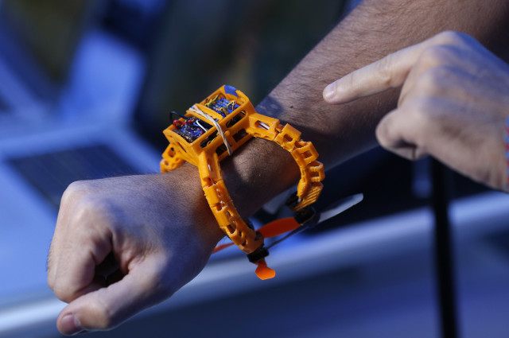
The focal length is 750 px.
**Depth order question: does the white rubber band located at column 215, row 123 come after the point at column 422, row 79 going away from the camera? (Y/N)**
Y

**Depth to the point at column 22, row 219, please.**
It's roughly 56.1 cm from the lens.

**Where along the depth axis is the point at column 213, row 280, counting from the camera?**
Somewhere near 56.6 cm.

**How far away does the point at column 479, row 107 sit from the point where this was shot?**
32.3 cm.

